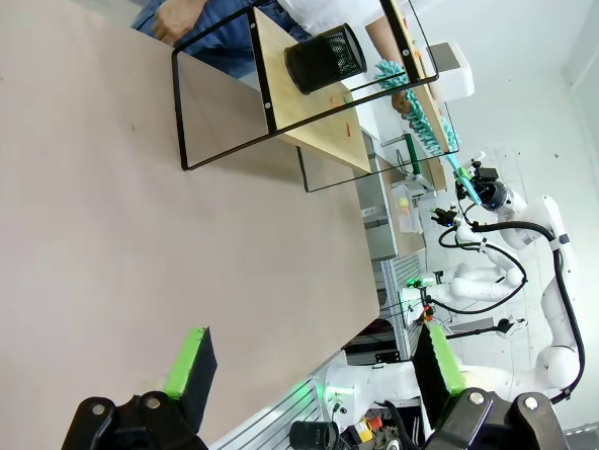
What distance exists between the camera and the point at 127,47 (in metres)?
0.44

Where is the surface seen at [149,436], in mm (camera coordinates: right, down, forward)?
(-41, 58, 84)

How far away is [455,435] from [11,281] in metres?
0.35

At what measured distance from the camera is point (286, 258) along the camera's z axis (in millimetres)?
714

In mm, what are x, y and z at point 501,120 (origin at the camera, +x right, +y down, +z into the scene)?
(2133, -1108, 3366)

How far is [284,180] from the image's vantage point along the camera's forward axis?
772 millimetres

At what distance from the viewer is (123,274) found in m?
0.38

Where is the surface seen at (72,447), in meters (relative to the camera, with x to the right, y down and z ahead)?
(-0.057, 0.056, 0.067)

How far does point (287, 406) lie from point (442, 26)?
2.96 metres

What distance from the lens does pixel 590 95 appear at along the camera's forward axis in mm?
2623

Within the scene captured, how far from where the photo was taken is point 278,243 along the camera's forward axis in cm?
70.1

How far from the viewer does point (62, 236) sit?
1.047 feet

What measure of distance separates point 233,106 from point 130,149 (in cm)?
28.0

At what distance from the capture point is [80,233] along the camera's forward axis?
0.34m

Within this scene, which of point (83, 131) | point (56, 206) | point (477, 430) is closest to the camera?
point (477, 430)

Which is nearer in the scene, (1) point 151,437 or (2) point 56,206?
(1) point 151,437

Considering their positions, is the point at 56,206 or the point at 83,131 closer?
the point at 56,206

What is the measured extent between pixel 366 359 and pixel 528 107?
3055mm

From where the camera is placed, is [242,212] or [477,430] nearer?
[477,430]

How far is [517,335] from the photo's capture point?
3291 mm

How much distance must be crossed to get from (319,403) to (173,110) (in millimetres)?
842

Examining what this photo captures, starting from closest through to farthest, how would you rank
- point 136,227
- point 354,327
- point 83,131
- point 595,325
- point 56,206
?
point 56,206 → point 83,131 → point 136,227 → point 354,327 → point 595,325

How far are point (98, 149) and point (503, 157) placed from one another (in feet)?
12.69
